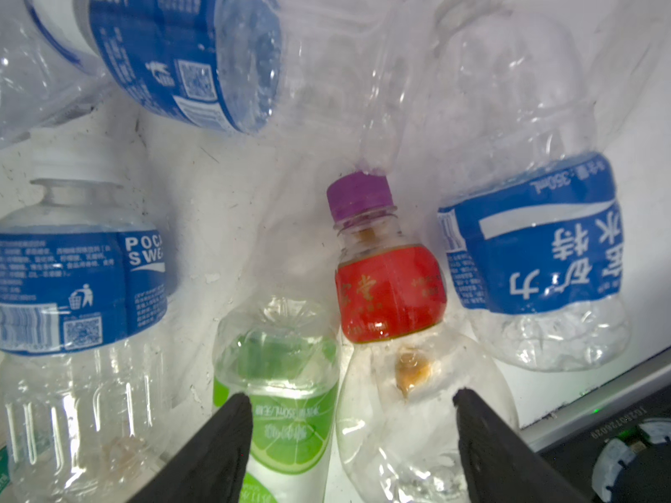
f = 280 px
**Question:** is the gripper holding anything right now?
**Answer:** No, the fingers are open and don't appear to be gripping anything.

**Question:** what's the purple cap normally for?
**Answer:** sealing the bottle

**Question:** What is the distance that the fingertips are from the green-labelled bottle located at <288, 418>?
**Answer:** The distance from the fingertips to the green-labelled bottle located at <288, 418> is 4.1 centimeters.

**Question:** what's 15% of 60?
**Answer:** 9

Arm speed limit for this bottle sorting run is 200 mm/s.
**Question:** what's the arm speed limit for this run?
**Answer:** The arm speed limit is 200 mm/s.

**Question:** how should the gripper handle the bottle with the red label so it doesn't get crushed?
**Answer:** grip gently, with low force

